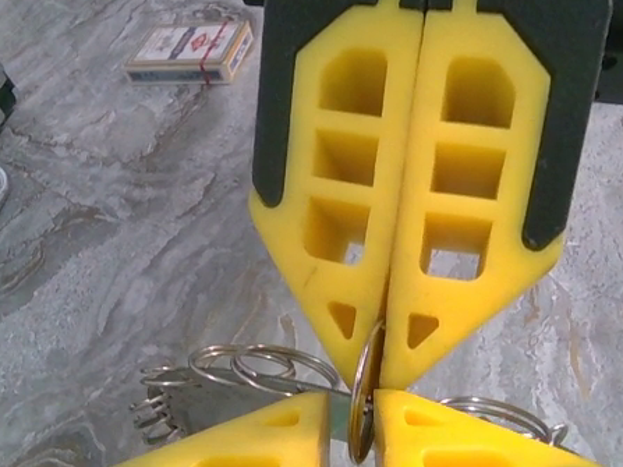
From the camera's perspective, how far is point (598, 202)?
0.921 feet

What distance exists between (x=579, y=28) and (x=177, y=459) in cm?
8.1

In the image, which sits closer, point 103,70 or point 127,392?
point 127,392

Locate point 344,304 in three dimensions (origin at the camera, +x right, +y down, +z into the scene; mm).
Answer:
(6, 12, 92)

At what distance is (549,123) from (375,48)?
1.14 inches

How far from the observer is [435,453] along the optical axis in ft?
0.233

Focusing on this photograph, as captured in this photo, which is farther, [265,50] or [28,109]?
[28,109]

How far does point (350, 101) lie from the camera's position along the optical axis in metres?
0.096

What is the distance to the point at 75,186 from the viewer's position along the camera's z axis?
374 millimetres

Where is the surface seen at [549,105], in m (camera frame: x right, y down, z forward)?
(0.035, -0.019, 0.078)

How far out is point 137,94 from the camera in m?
0.432

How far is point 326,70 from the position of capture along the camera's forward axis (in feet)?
0.288

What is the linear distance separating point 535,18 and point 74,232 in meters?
0.325

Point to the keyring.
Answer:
(364, 432)

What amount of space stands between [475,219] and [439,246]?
0.014m

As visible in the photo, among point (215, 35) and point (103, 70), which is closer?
point (215, 35)

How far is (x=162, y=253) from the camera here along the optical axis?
320 mm

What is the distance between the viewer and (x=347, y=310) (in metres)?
0.094
